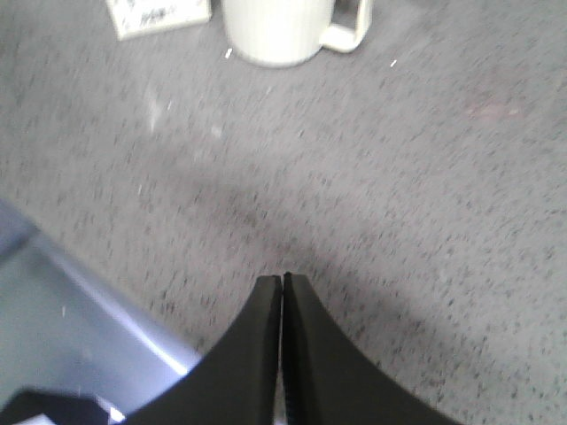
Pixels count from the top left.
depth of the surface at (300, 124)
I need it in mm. 289
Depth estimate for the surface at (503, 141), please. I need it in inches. 11.3
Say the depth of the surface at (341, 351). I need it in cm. 7.7
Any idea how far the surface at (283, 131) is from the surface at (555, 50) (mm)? 225
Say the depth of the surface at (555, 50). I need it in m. 0.336
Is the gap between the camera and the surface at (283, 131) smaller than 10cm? Nope.
